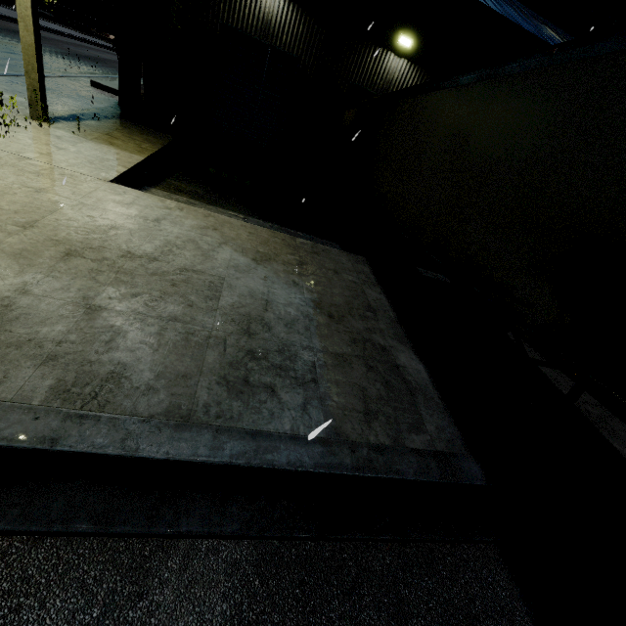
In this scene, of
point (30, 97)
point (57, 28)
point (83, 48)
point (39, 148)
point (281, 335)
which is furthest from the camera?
point (57, 28)

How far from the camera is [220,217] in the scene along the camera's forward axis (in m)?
6.43

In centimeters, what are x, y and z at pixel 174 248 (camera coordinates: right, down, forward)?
(-213, -99, 481)

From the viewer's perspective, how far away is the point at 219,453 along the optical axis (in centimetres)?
248

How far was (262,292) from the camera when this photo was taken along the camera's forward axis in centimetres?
465

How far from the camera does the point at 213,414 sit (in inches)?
109

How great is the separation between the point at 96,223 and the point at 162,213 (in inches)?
48.5

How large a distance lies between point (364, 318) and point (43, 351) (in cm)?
396

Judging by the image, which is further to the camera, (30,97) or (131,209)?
(30,97)

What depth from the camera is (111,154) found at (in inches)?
287

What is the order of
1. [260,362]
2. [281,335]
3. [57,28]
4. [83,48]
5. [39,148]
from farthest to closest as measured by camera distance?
1. [57,28]
2. [83,48]
3. [39,148]
4. [281,335]
5. [260,362]

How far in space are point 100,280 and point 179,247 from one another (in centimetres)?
143

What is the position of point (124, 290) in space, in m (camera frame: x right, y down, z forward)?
(-2.21, -0.27, 3.68)

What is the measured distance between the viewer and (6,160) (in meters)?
5.26

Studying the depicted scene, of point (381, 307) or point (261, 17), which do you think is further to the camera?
point (261, 17)

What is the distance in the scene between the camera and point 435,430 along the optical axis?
354 centimetres

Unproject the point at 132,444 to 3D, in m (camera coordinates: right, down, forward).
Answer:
(-1.33, 0.97, 2.31)

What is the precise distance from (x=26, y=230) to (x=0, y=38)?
22.9 m

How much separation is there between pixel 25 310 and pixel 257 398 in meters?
2.35

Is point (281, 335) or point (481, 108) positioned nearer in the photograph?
point (281, 335)

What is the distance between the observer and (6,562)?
1.83 m

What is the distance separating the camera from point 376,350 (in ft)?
14.6

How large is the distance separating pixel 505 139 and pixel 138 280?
5027mm
